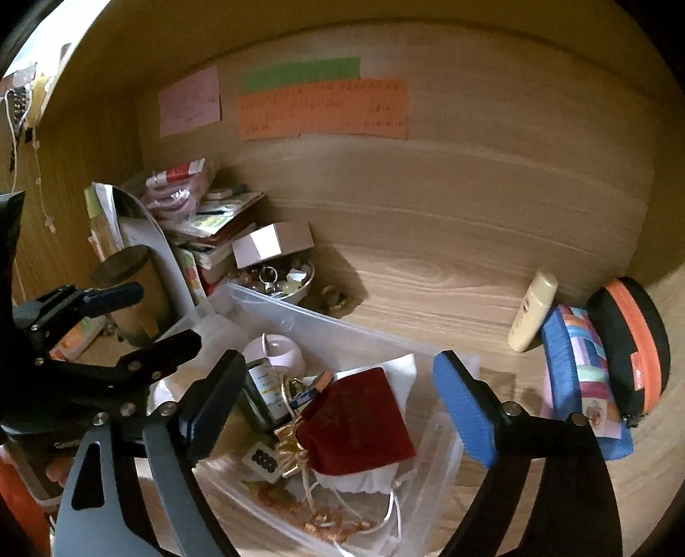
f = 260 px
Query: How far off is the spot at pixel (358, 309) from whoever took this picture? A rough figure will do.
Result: 34 cm
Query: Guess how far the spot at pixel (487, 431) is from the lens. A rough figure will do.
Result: 6 cm
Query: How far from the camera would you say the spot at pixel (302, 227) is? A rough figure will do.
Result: 31 cm
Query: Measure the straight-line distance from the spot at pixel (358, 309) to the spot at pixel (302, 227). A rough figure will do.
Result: 13 cm
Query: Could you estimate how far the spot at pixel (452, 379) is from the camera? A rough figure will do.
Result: 9 cm
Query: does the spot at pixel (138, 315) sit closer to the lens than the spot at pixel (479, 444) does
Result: no
